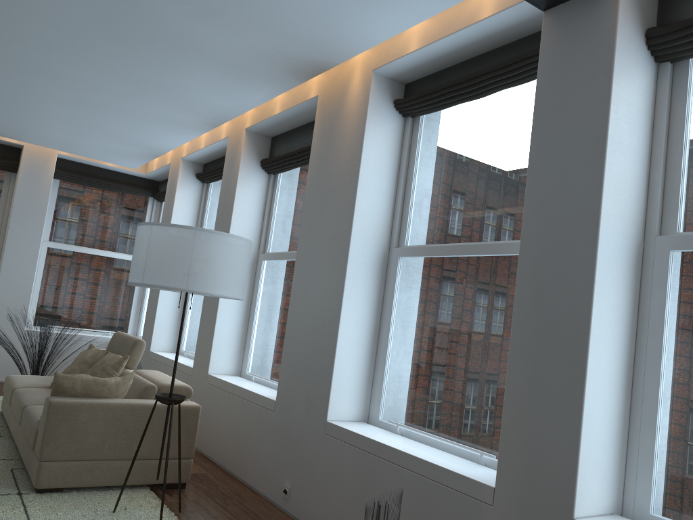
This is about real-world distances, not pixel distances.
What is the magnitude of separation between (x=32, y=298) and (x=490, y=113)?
270 inches

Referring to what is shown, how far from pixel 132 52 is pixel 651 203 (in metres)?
3.50

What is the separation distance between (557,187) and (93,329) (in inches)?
292

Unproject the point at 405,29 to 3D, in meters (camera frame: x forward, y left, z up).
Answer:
(3.42, -0.33, 1.31)

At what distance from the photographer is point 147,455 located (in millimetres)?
4064

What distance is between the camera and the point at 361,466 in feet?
11.3

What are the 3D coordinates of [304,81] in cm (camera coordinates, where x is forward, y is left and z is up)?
(437, 30, 130)

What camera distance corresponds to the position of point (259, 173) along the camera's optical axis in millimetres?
5806

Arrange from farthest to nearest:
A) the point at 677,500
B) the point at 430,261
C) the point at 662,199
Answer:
1. the point at 430,261
2. the point at 662,199
3. the point at 677,500

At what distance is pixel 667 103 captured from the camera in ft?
8.64

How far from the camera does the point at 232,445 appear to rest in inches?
190

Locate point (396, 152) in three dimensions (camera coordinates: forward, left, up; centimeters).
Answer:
(414, -35, 74)

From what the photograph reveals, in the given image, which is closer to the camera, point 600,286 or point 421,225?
point 600,286

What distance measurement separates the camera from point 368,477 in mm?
3364

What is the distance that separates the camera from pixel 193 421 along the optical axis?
4246 millimetres

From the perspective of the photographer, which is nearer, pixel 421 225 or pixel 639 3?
pixel 639 3

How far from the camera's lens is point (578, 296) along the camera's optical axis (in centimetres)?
245

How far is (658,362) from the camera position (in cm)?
247

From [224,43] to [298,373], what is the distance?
89.1 inches

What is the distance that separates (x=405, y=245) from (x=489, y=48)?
133 cm

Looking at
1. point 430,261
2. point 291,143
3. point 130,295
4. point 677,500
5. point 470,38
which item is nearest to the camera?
point 677,500

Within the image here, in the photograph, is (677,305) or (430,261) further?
(430,261)

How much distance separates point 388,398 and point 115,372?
2.25 metres
